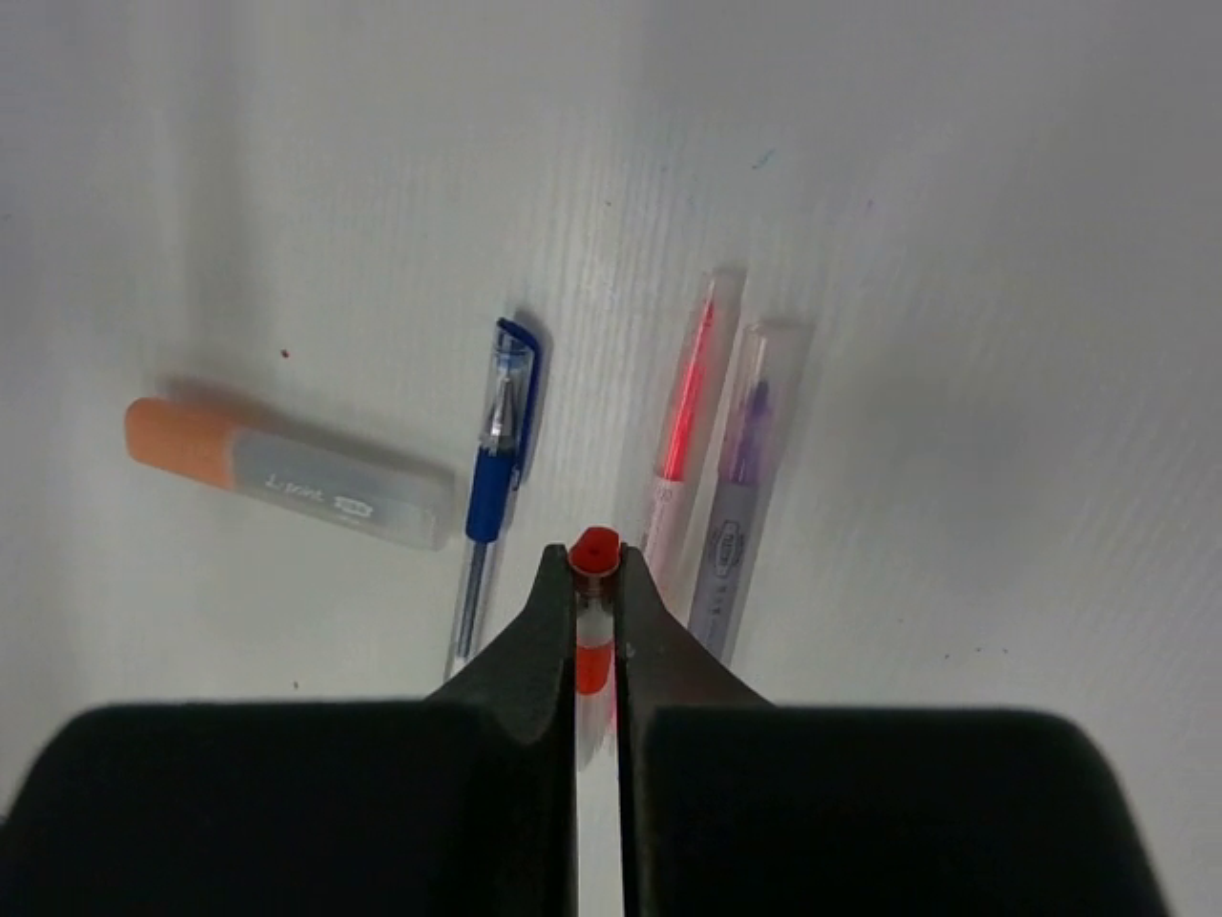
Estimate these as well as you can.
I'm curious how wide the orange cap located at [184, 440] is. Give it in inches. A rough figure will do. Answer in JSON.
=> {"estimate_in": 1}
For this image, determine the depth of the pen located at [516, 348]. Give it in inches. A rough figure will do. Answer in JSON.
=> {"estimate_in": 8}
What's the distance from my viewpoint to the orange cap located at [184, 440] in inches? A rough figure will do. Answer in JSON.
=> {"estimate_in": 9}
